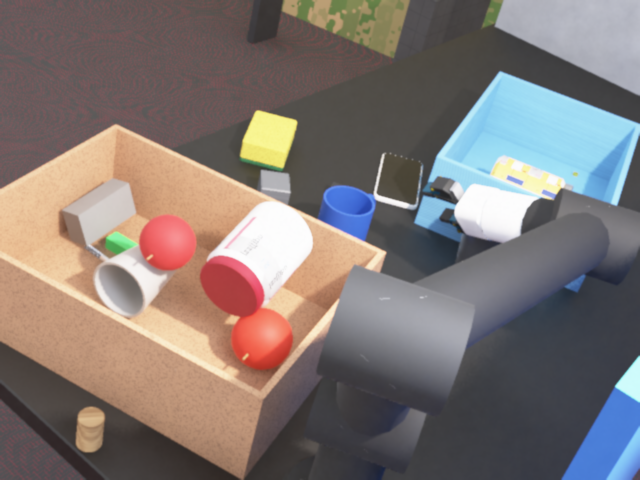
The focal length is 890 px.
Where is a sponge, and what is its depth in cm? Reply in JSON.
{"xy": [268, 141], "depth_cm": 138.2}
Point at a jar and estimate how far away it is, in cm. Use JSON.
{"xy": [256, 259], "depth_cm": 97.0}
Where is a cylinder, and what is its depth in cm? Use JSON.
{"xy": [90, 429], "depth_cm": 87.2}
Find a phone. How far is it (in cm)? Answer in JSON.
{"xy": [398, 181], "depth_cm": 142.6}
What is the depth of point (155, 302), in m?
1.09
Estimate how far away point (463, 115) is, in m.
1.69
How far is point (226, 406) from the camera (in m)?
0.86
